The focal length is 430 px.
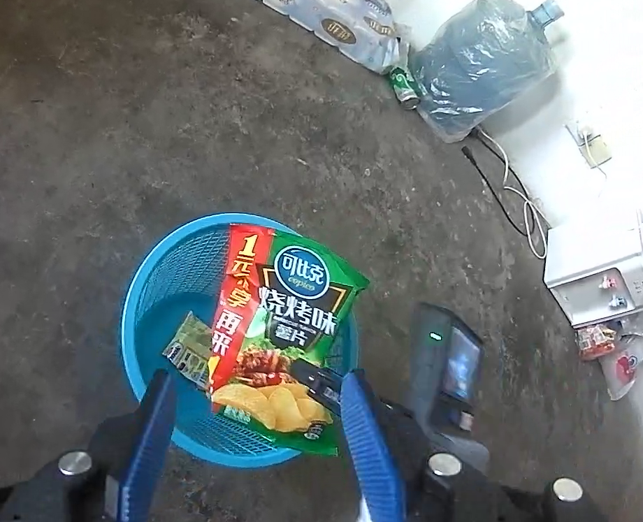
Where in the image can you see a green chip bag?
(285,330)

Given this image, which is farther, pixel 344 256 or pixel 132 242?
pixel 344 256

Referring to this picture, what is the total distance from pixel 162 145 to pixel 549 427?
1225 mm

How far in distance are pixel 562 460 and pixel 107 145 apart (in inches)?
56.59

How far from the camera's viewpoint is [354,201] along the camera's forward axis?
0.85 meters

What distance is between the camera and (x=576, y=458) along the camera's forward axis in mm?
1145

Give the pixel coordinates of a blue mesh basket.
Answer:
[156,285]

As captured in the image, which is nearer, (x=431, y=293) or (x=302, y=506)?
(x=302, y=506)

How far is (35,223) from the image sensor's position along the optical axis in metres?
0.50

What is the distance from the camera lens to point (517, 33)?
82.5 cm

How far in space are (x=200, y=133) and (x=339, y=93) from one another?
380 millimetres

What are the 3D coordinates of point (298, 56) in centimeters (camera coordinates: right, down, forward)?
(-3.8, -46.3, 89.9)

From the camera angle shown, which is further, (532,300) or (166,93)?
(532,300)

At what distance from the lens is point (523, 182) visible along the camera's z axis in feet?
4.33

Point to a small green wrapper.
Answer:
(189, 351)

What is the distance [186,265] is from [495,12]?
35.62 inches

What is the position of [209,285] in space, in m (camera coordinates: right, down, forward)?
(-0.135, 0.029, 0.506)

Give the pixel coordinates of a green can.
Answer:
(404, 82)

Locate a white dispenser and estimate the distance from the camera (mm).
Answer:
[603, 271], 1077 mm

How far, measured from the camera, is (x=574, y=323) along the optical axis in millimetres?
1283

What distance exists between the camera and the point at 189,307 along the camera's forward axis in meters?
0.49

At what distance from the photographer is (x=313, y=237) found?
0.76 m
